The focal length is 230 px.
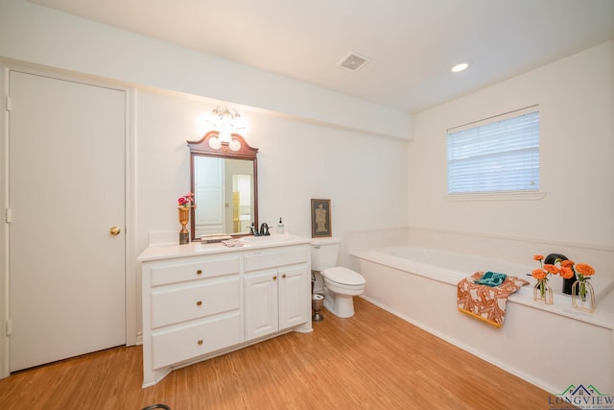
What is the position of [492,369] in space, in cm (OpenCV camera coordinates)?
(136, 121, 167)

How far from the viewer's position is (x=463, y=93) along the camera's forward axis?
9.34 ft

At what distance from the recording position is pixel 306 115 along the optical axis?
102 inches

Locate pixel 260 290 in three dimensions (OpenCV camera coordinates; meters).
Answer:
(-0.39, 0.71, 1.89)

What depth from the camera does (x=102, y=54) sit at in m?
1.74

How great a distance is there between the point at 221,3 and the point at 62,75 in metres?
1.33

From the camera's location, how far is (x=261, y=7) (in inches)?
62.4

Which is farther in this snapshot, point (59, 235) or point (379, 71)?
point (379, 71)

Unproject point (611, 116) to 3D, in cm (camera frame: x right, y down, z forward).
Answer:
(258, -75, 192)

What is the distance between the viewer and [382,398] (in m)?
1.41

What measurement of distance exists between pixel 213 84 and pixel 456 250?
346 cm

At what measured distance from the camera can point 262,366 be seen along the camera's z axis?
1696 mm

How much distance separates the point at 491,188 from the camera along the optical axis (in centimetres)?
273

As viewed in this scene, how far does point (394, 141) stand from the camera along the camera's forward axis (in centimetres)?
355

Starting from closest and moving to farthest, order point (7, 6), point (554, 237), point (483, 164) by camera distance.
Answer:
1. point (7, 6)
2. point (554, 237)
3. point (483, 164)

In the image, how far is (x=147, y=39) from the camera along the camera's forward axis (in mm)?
1873

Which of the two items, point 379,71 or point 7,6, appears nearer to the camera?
point 7,6

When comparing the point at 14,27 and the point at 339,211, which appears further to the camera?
the point at 339,211

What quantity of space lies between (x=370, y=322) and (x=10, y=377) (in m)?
2.82

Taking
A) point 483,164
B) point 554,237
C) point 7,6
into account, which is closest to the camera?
point 7,6

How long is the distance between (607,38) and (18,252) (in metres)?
4.87

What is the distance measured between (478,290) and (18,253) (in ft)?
11.3

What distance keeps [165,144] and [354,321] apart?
2.51m
